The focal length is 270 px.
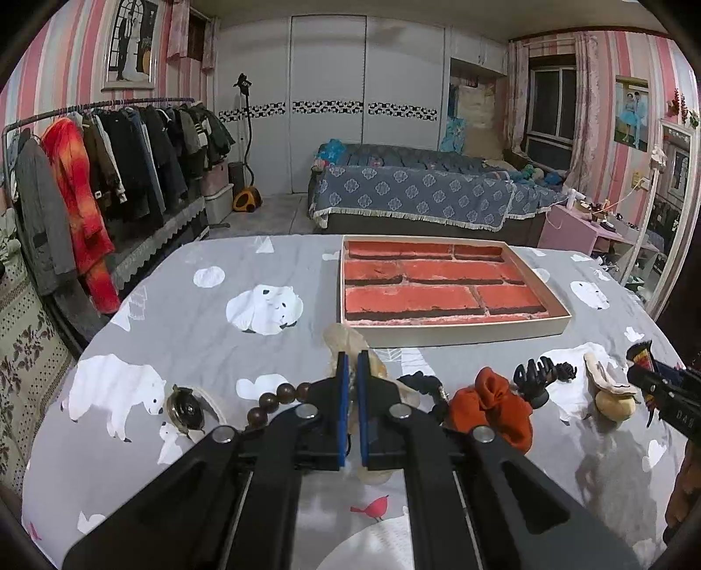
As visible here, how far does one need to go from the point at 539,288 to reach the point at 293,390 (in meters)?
0.41

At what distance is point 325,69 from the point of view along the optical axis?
248.7cm

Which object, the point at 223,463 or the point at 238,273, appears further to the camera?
the point at 238,273

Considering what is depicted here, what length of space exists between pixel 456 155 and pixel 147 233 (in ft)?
11.16

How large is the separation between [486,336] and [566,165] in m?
3.13

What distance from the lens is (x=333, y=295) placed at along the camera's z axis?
38.5 centimetres

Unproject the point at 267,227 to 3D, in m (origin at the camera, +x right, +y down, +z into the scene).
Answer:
(-0.810, -0.585, 2.500)

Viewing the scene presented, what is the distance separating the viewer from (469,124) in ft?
9.75

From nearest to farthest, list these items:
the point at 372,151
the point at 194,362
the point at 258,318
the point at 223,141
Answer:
the point at 194,362 < the point at 258,318 < the point at 223,141 < the point at 372,151

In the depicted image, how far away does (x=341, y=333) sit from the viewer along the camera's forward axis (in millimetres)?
144

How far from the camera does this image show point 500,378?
22.9 cm

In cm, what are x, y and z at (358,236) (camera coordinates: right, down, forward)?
(1.4, -9.2, 47.7)

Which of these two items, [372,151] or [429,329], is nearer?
[429,329]

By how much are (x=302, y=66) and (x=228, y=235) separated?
2.28m

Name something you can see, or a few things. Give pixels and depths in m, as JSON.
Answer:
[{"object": "cream flower hairband", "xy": [346, 340], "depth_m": 0.139}]

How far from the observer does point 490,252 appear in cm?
49.4

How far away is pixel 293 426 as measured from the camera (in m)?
0.07

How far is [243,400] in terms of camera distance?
0.24 m
